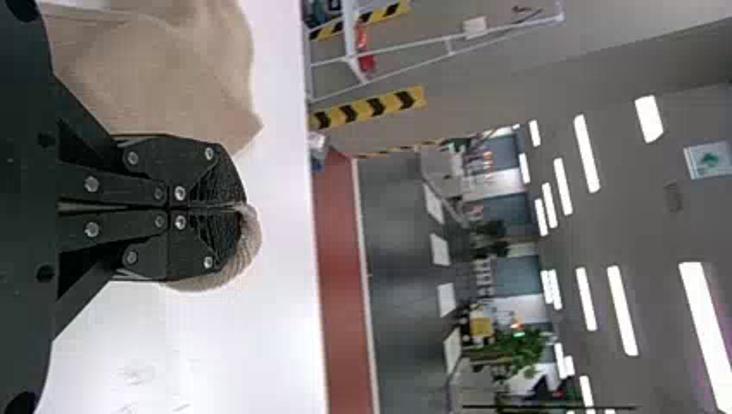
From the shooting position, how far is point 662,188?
3.602 m

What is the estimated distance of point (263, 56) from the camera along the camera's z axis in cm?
55.3

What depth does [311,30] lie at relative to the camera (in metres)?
2.594

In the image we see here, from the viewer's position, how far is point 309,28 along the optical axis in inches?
104.41

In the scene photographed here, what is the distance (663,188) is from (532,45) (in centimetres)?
252.6

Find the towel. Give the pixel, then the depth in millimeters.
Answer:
[164,69], 332 millimeters

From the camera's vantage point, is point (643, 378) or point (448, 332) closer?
point (643, 378)

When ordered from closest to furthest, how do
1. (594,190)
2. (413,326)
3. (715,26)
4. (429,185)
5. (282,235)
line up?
1. (282,235)
2. (715,26)
3. (413,326)
4. (594,190)
5. (429,185)

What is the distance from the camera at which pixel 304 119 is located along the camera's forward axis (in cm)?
63.8

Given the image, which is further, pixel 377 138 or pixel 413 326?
pixel 413 326

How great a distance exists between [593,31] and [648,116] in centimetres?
213.8

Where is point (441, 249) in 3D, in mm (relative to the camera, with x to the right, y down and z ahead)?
(1439, 912, 7786)

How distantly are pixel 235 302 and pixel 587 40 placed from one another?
2.269 metres

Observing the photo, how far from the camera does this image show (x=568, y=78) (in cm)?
219.9

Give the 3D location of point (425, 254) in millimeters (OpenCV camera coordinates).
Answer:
(859, 784, 5989)

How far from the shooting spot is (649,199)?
394.2cm

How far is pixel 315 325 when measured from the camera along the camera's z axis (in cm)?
56.0

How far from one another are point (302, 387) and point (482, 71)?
6.801 ft
